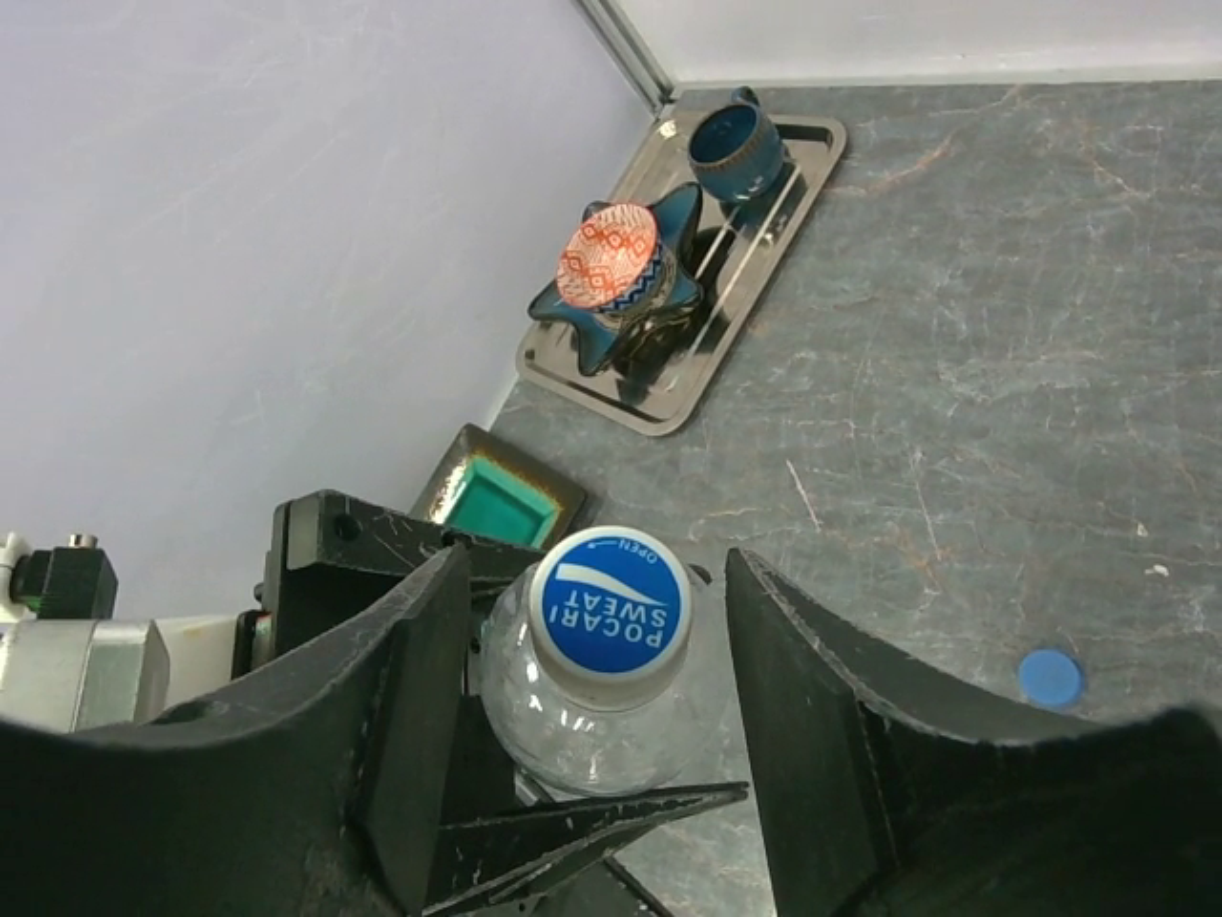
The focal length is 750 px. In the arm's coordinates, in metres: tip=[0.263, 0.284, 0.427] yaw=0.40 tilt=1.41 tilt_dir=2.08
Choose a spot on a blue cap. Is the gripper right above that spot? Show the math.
Blue cap: at (608, 591)
Spot straight below the gripper: (597, 564)
Error right in the picture ≈ 0.009 m
Error up in the picture ≈ -0.010 m
Picture right, in the arm's axes = (cos(yaw), sin(yaw)) = (cos(0.40), sin(0.40)) = (0.921, 0.389)
Picture up, in the arm's axes = (-sin(yaw), cos(yaw)) = (-0.389, 0.921)
Move = error right × picture right + error up × picture up = 0.009 × (0.921, 0.389) + (-0.010) × (-0.389, 0.921) = (0.012, -0.006) m
New position = tip + move = (0.263, 0.284) + (0.012, -0.006) = (0.275, 0.278) m
Length of the move = √(0.012² + (-0.006)²) = 0.013 m
Lined up (within 0.02 m)? 0.013 < 0.02, so yes
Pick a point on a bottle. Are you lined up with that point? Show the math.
Bottle: at (604, 650)
Spot straight below the gripper: (597, 564)
Error right in the picture ≈ 0.008 m
Error up in the picture ≈ -0.021 m
Picture right, in the arm's axes = (cos(yaw), sin(yaw)) = (cos(0.40), sin(0.40)) = (0.921, 0.389)
Picture up, in the arm's axes = (-sin(yaw), cos(yaw)) = (-0.389, 0.921)
Move = error right × picture right + error up × picture up = 0.008 × (0.921, 0.389) + (-0.021) × (-0.389, 0.921) = (0.016, -0.016) m
New position = tip + move = (0.263, 0.284) + (0.016, -0.016) = (0.279, 0.268) m
Length of the move = √(0.016² + (-0.016)²) = 0.023 m
Lined up (within 0.02 m)? 0.023 ≥ 0.02, so no
